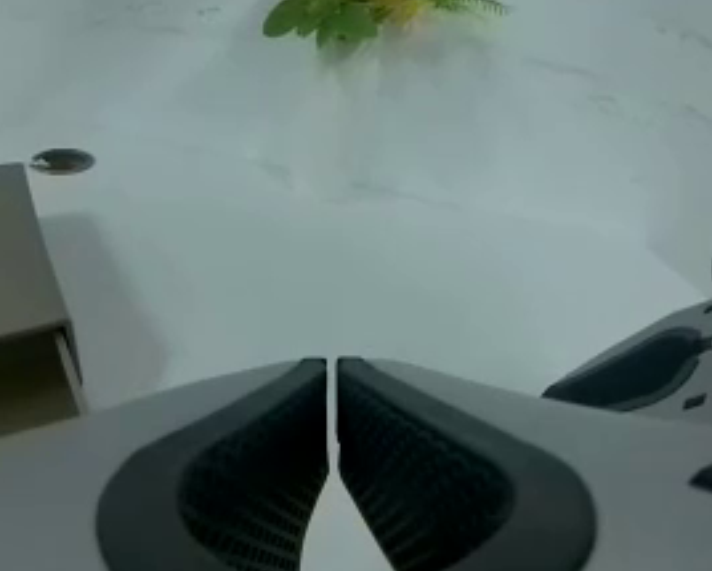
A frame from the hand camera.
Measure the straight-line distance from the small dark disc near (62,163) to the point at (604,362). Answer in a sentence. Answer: A string stretched from the small dark disc near (62,163) to the point at (604,362) would measure 48.0 centimetres.
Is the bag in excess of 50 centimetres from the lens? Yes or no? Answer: I can't find the bag in this picture.
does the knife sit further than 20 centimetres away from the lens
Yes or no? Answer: This image doesn't seem to have a knife in it.
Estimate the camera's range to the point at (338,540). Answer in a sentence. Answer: Relative to the camera, the point at (338,540) sits at a depth of 16.8 centimetres.
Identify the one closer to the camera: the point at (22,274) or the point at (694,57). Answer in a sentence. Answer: Comparing how far the point at (22,274) and the point at (694,57) are from the camera, the nearer is the point at (22,274).
